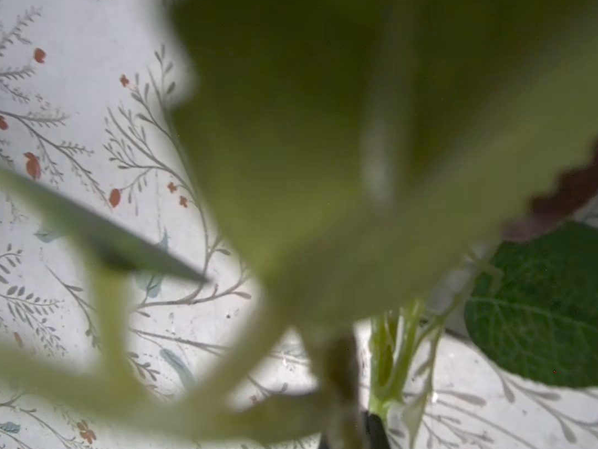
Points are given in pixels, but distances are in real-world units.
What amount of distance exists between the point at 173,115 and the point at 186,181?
0.022 m

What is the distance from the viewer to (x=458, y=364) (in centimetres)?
10.6

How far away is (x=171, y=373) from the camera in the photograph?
178 mm

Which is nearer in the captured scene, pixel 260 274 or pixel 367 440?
pixel 367 440

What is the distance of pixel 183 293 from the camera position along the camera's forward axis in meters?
0.161

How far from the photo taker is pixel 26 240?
0.210 metres

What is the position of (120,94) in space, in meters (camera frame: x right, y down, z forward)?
(-0.065, -0.046, 0.153)

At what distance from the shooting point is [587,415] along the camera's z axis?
0.090 metres

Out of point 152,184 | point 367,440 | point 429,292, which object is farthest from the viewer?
point 152,184

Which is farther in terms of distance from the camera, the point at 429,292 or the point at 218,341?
the point at 218,341

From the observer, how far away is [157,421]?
7.51 inches

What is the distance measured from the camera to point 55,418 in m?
0.242

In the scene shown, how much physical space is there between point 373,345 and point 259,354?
5.1cm

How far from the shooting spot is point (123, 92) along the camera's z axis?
152 millimetres

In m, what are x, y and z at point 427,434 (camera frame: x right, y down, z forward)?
(0.042, 0.064, 0.117)

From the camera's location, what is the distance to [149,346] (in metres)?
0.181

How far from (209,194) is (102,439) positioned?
0.162 meters

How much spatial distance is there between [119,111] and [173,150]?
29mm

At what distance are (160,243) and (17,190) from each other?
89mm

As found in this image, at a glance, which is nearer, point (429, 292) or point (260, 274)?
point (429, 292)

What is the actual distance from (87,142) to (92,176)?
13 millimetres

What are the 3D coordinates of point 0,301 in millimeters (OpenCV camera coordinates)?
(-164, 41, 240)

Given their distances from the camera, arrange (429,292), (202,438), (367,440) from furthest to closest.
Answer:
1. (202,438)
2. (429,292)
3. (367,440)
